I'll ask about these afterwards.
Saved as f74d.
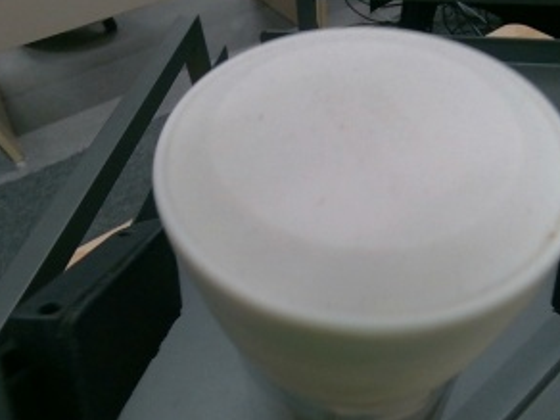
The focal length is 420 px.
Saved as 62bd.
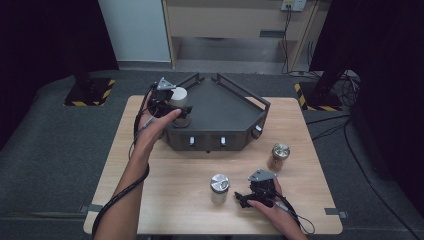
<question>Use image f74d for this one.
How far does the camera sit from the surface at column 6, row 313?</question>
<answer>0.137 m</answer>
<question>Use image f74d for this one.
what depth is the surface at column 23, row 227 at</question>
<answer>1.238 m</answer>
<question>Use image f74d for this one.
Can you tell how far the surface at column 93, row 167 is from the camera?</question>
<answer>0.176 m</answer>
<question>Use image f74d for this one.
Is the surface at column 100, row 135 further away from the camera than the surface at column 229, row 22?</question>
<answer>No</answer>
